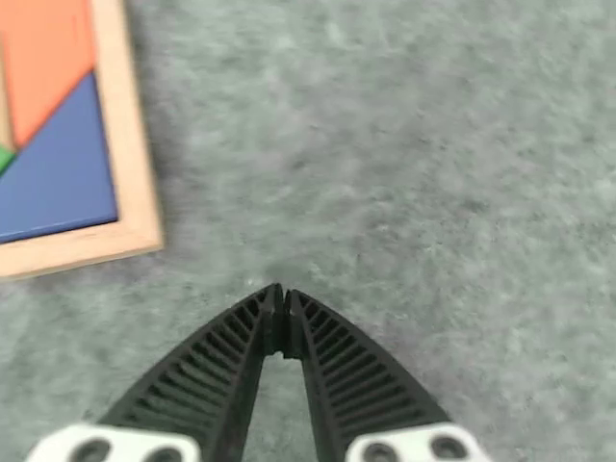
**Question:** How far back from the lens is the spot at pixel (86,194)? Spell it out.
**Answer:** Thirteen centimetres

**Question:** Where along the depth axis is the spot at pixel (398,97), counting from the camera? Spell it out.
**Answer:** Sixteen centimetres

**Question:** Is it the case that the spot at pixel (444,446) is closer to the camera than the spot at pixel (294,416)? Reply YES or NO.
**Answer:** YES

